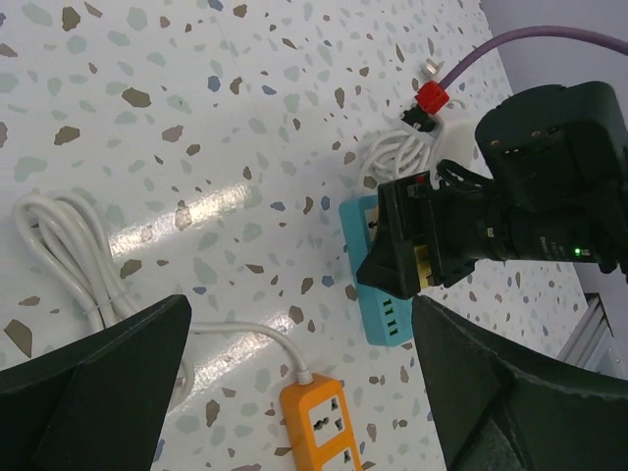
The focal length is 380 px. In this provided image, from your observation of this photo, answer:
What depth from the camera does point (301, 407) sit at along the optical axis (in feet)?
1.059

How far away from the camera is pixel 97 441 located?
0.283 ft

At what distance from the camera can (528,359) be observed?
0.274 feet

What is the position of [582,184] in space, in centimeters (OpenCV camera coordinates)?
(15.2, -3.1, 22.0)

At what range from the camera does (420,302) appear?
0.446ft

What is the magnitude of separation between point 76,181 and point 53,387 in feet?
0.830

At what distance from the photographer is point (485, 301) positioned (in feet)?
1.782

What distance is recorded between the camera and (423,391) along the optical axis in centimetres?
45.1

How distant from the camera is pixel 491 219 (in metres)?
0.281

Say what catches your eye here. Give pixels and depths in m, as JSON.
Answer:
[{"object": "teal strip", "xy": [377, 315], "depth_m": 0.393}]

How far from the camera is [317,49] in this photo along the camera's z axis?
1.395ft

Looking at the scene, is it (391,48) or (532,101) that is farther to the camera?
(391,48)

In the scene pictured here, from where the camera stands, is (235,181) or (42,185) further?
(235,181)

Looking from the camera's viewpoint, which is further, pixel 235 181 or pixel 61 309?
pixel 235 181

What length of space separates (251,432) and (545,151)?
1.008ft

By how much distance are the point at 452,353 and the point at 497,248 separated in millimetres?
206

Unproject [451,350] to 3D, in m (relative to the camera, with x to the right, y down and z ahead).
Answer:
(0.036, 0.031, 0.104)

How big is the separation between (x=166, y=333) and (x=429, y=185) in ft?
0.778
